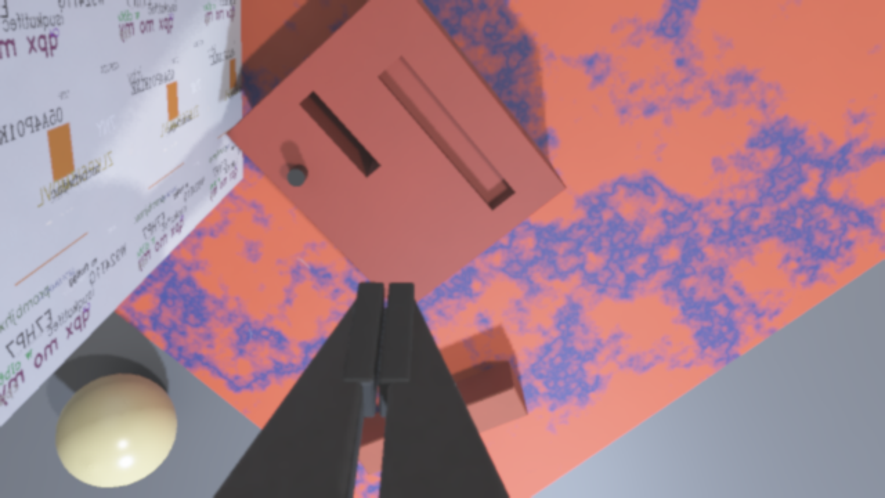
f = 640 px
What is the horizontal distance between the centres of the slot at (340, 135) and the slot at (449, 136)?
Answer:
Approx. 1.7 inches.
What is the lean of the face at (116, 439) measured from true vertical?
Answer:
Approx. 54 degrees.
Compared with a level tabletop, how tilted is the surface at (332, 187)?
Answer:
Approx. 0 degrees.
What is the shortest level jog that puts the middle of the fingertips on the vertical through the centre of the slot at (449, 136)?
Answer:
Approx. 0.7 inches.
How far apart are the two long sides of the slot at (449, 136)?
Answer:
Approx. 0.5 inches.
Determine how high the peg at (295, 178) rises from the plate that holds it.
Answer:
Approx. 0.3 inches.
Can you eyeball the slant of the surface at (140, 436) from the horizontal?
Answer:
Approx. 52 degrees.
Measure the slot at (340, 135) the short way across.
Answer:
Approx. 0.3 inches.
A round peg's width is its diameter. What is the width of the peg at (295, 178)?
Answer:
Approx. 0.3 inches.
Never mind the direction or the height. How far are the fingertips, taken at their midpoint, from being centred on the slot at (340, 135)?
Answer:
Approx. 1.1 inches.
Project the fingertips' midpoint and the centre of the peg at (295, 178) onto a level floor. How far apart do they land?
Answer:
Approx. 1.8 inches.
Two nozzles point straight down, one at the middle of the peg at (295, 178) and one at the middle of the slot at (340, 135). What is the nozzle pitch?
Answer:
Approx. 0.9 inches.
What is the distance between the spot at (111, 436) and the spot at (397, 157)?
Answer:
Approx. 7.7 inches.
